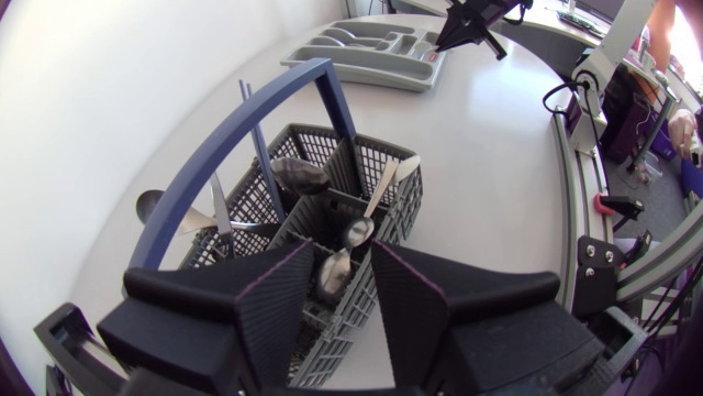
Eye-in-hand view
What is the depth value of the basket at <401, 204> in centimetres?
19.7 centimetres
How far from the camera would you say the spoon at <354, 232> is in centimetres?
18.4 centimetres
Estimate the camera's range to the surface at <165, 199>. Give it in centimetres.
10.3 centimetres
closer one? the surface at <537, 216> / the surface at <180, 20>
the surface at <537, 216>
